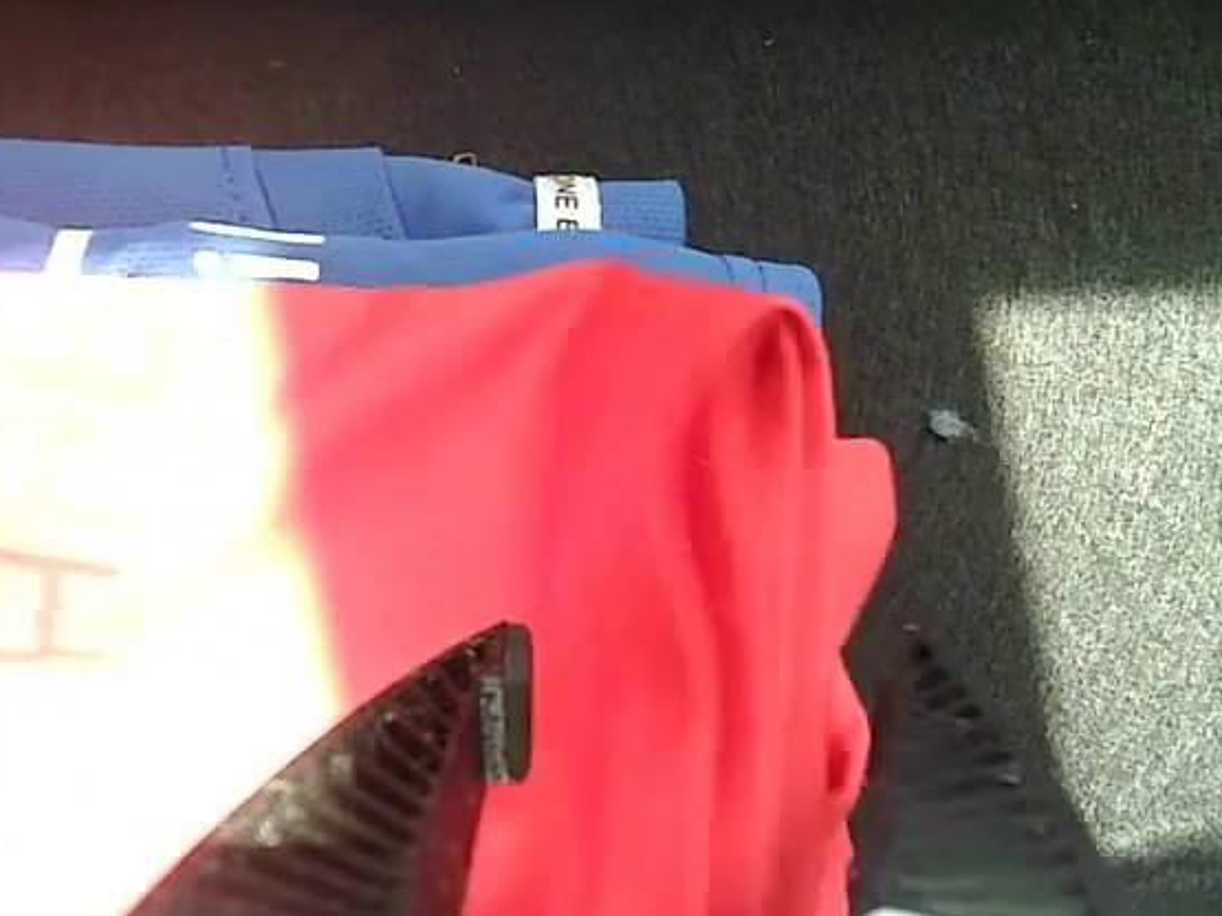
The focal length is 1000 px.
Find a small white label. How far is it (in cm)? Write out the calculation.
Pixel: (564, 197)
Opposite edges: (536, 202), (599, 202)
Apparent size = 599 - 536 = 63 px
Actual size ≈ 1.1 cm
Distance = focal length · actual size / apparent size = 1000 · 1.1 / 63 = 17.5 cm
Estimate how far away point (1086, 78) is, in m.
0.222
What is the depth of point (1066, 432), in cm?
21.1
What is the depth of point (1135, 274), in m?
0.219
